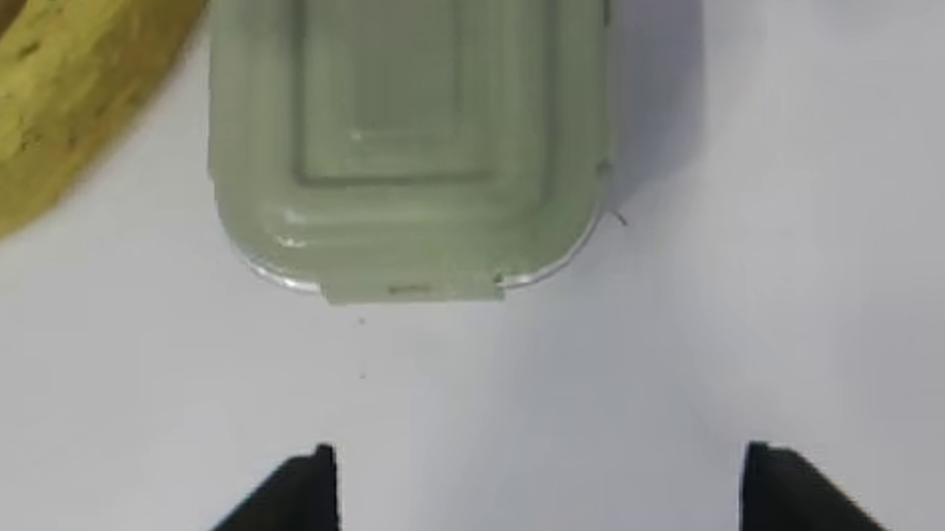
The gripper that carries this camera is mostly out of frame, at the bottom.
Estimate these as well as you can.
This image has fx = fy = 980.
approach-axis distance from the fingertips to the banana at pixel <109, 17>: 0.198 meters
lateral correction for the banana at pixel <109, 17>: Left
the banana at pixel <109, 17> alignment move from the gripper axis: Left 0.118 meters, then up 0.032 meters
